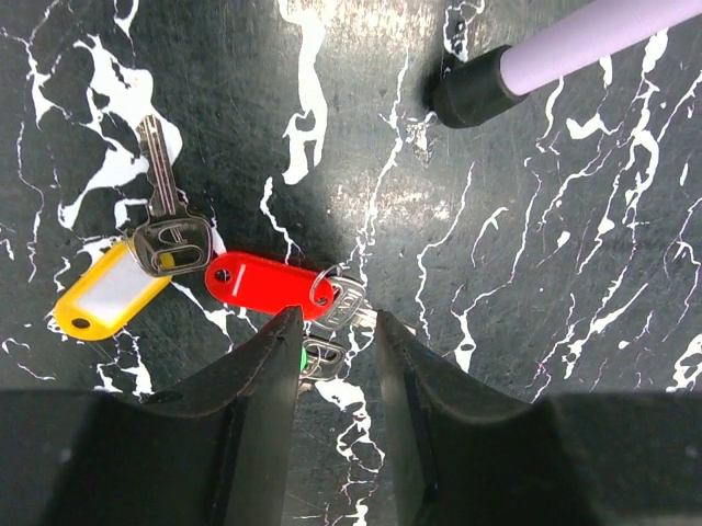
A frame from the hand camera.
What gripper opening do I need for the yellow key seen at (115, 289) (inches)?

0.9 in.

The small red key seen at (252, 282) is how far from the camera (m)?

0.160 m.

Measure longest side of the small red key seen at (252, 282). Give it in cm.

4.9 cm.

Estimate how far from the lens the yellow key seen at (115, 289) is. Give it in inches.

5.9 in.

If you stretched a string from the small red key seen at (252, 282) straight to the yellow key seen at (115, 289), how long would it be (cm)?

4.7 cm.

